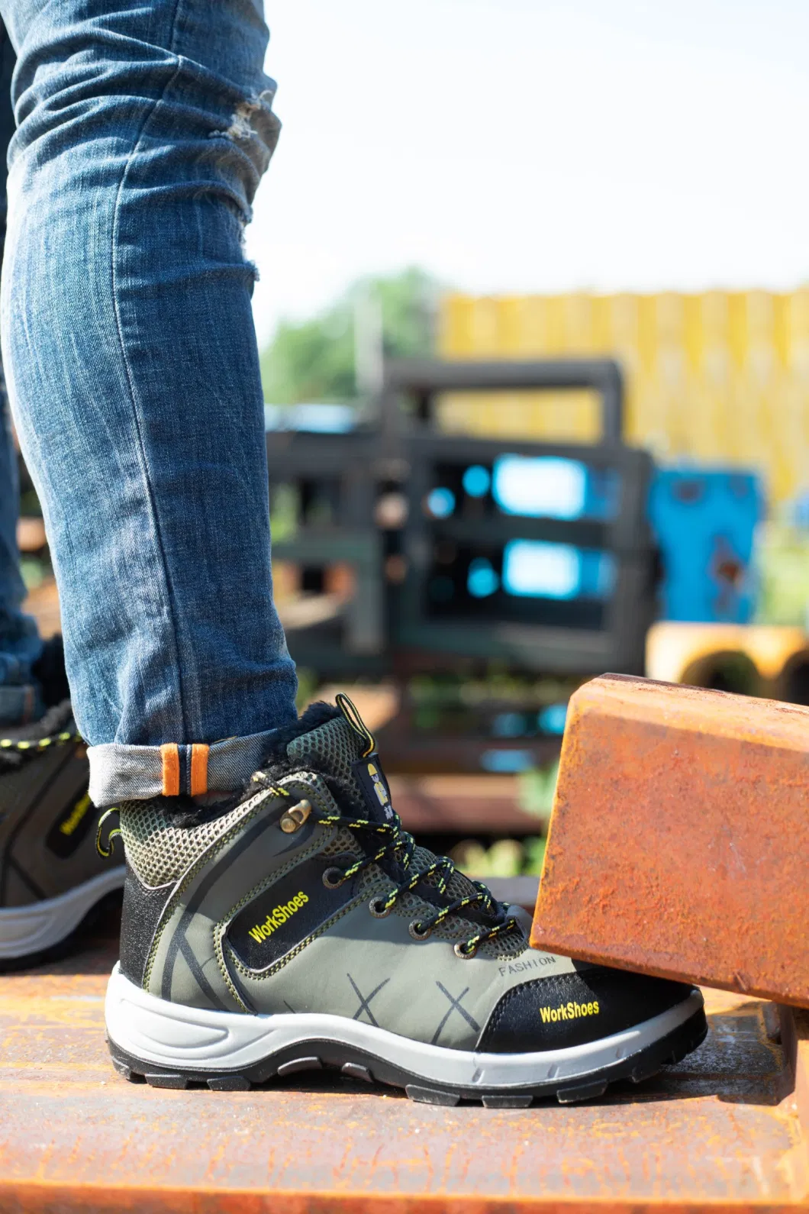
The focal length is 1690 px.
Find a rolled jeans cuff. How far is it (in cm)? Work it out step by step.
Pixel: (172, 769)
Edges: (90, 778), (267, 754)
Apparent size = √((267 − 90)² + (778 − 754)²) = 179 px
Physical size ≈ 9.0 cm
Depth = focal length × physical size ÷ apparent size = 1690 × 9.0 ÷ 179 = 85.0 cm
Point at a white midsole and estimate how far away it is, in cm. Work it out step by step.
Pixel: (304, 1028)
Edges: (111, 1028), (688, 1018)
Apparent size = √((688 − 111)² + (1028 − 1018)²) = 577 px
Physical size ≈ 29.3 cm
Depth = focal length × physical size ÷ apparent size = 1690 × 29.3 ÷ 577 = 85.8 cm
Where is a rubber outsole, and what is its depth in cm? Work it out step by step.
Pixel: (414, 1082)
Edges: (117, 1072), (700, 1043)
Apparent size = √((700 − 117)² + (1072 − 1043)²) = 584 px
Physical size ≈ 29.4 cm
Depth = focal length × physical size ÷ apparent size = 1690 × 29.4 ÷ 584 = 85.1 cm
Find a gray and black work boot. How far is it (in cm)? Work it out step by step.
Pixel: (353, 950)
Edges: (130, 882), (688, 1051)
Apparent size = √((688 − 130)² + (1051 − 882)²) = 583 px
Physical size ≈ 29.6 cm
Depth = focal length × physical size ÷ apparent size = 1690 × 29.6 ÷ 583 = 85.8 cm
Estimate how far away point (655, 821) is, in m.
0.828
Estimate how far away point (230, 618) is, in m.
0.847
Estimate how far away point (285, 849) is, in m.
0.857
